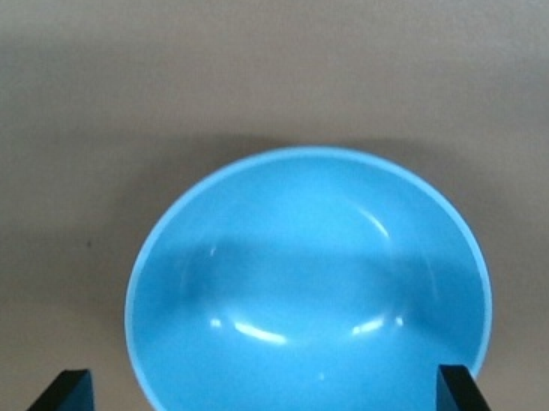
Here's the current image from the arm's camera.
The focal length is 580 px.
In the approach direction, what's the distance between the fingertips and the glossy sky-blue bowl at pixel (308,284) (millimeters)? Approximately 99 millimeters.
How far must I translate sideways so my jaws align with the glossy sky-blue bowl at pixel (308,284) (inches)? 0.5 inches to the right, more or less.
